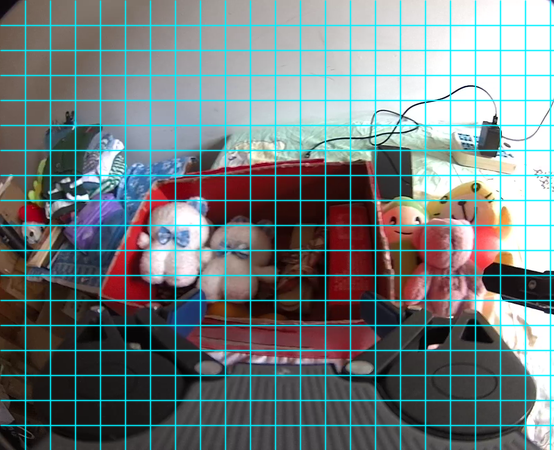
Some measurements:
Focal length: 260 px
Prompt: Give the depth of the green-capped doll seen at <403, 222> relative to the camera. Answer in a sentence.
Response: Its depth is about 0.291m.

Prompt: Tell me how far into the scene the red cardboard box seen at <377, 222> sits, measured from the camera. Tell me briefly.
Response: Roughly 0.230m.

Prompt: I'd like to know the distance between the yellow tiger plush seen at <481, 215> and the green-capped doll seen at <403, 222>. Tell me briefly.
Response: Roughly 0.112m.

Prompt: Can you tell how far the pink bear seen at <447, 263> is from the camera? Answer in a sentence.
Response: It's about 0.227m away.

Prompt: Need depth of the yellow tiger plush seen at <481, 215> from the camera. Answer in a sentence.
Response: I'd estimate 0.260m.

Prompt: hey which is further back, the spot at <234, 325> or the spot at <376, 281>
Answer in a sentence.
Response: The spot at <376, 281> is farther.

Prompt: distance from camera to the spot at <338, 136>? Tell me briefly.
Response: Roughly 0.558m.

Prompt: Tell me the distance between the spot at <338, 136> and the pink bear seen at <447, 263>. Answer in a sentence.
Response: I get 0.418m.

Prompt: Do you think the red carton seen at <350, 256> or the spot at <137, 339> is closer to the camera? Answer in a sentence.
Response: The spot at <137, 339> sits closer.

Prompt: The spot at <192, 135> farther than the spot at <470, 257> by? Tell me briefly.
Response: Approximately 0.438m.

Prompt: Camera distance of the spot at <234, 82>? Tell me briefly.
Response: Depth: 0.553m.

